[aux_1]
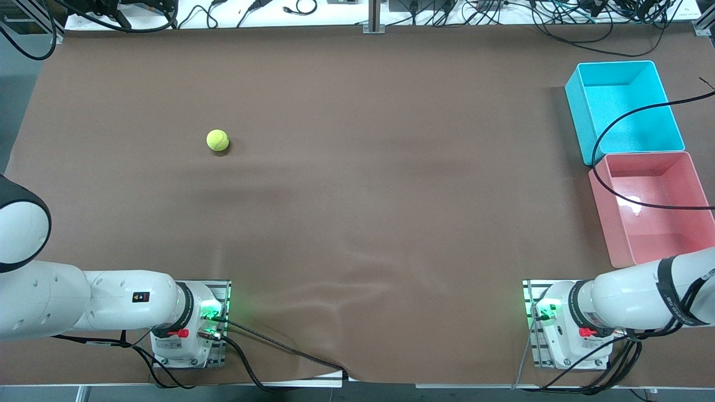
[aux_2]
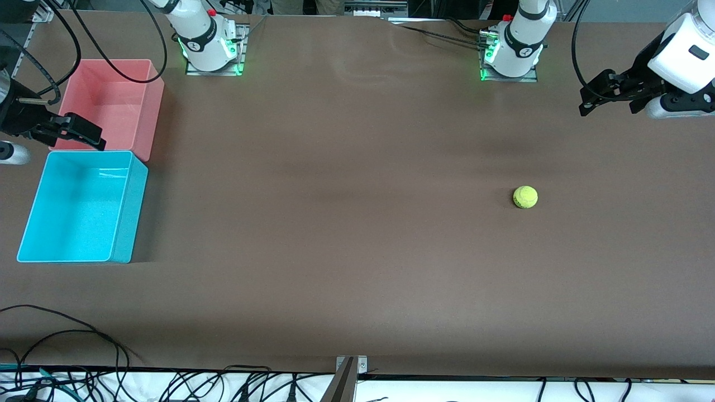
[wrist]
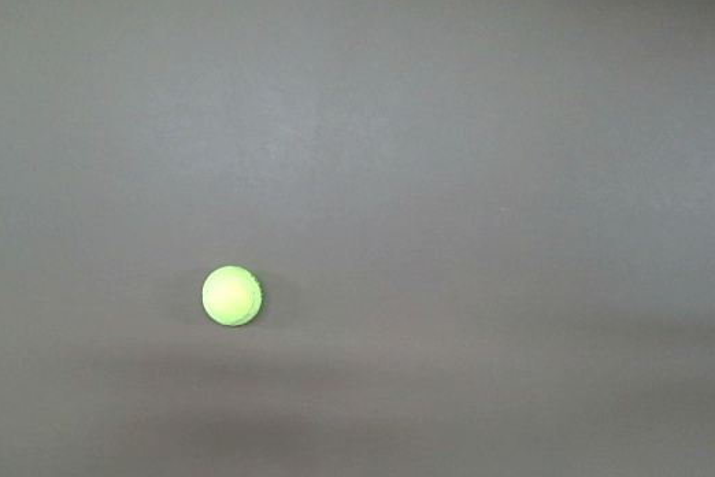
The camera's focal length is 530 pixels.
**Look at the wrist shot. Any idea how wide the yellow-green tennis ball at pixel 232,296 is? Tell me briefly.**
Something like 6.7 cm.

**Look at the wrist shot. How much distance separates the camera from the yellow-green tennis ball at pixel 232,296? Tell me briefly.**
Looks like 56.5 cm.

